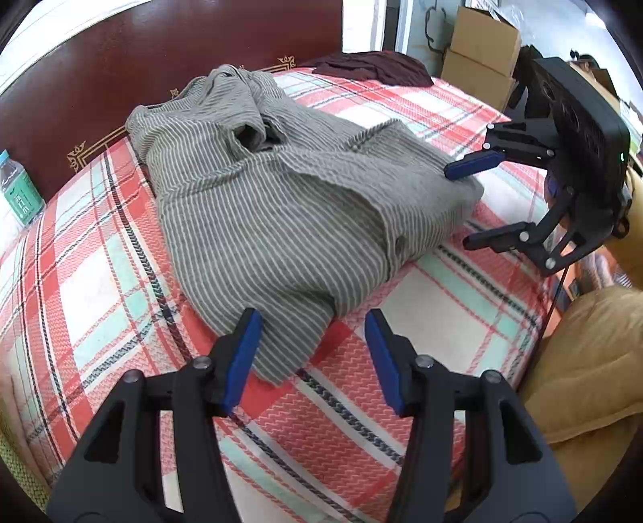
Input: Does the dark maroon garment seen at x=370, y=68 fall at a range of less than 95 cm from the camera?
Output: yes
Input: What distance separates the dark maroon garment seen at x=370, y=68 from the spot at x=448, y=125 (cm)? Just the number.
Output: 22.8
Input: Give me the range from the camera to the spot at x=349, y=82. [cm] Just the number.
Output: 38.8
